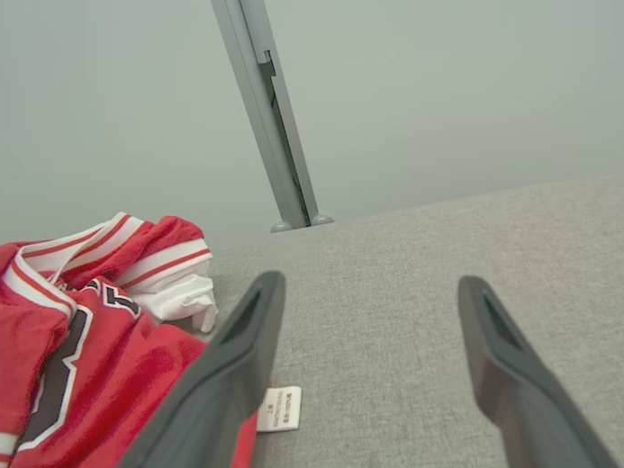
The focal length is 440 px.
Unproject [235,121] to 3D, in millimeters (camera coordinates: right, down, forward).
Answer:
(-110, -165, 683)

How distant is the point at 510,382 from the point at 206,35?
65.9 centimetres

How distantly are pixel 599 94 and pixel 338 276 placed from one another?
1.746 feet

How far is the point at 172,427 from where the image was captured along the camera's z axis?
68mm

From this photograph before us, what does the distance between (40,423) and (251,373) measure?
0.576ft

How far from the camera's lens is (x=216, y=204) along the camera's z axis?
744 mm

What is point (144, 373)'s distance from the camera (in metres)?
0.226

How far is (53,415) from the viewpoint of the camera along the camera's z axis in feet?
0.683

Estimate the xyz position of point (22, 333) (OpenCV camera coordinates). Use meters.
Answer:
(-0.133, 0.046, 0.218)

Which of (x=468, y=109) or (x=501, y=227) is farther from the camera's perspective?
(x=468, y=109)

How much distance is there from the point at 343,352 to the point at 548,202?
0.241 metres

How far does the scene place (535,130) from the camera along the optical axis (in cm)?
62.9

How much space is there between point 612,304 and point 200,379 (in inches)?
9.61

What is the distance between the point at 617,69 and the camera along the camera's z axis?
0.576 m

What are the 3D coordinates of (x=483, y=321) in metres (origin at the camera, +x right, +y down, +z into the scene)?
(0.035, 0.018, 0.086)

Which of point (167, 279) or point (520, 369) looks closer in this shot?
point (520, 369)

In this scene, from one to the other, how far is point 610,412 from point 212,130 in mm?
632

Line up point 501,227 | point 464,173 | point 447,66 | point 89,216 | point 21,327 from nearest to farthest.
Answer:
1. point 21,327
2. point 501,227
3. point 447,66
4. point 464,173
5. point 89,216

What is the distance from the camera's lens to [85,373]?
0.738ft

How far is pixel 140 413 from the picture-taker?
214 millimetres

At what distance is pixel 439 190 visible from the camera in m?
0.691

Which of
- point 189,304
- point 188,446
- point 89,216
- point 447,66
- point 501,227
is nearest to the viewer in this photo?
point 188,446
